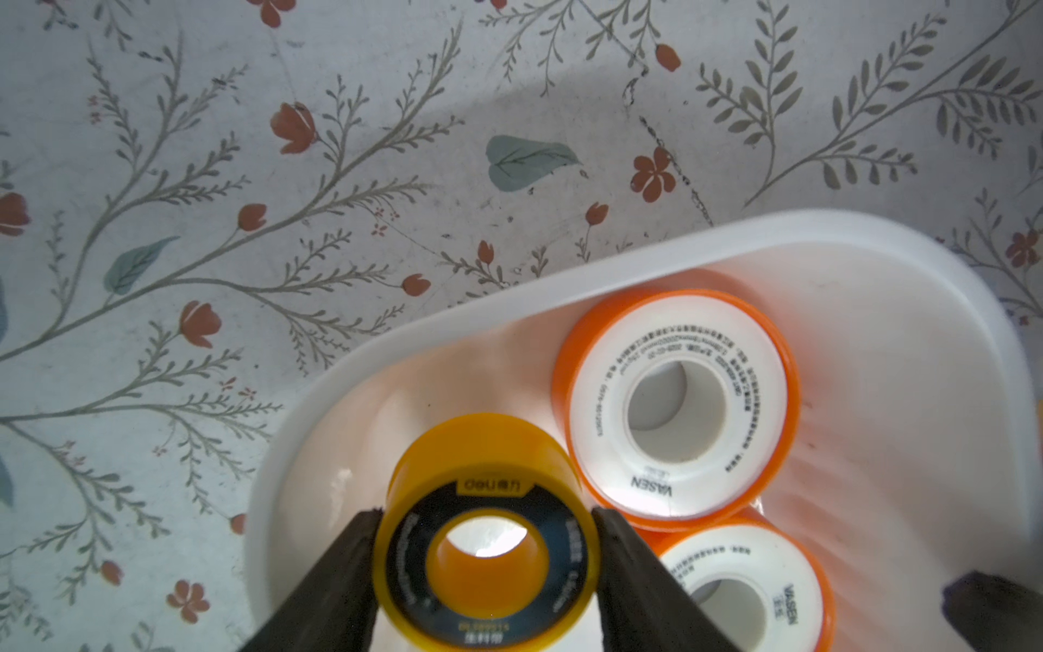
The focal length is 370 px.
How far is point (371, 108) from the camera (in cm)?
12.2
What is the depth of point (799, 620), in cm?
11.4
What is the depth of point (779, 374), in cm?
10.8
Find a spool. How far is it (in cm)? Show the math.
Position in the image: (483, 490)
Endpoints: (378, 531), (596, 532)
Size in the image = sqrt((596 - 378)**2 + (532 - 531)**2) = 218 px
Actual size ~ 4.6 cm
Distance from the camera = focal length * actual size / size in the image = 370 * 4.6 / 218 = 7.8 cm
